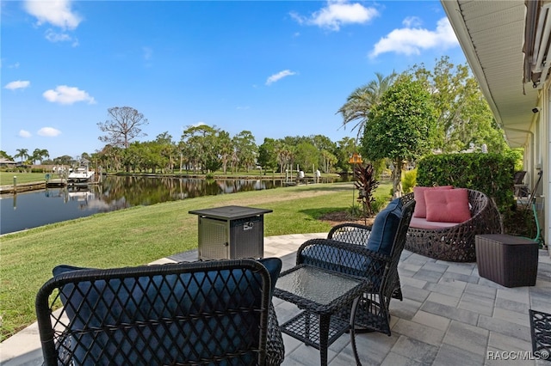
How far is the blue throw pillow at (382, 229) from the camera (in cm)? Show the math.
Endpoints: (398, 198), (381, 253)
True size ≈ 40.3 cm
Apparent size = √((398 - 381)² + (253 - 198)²) = 58 px
Focal length ≈ 290 px
Distance = focal length × true size / apparent size = 290 × 40.3 / 58 = 201.5 cm
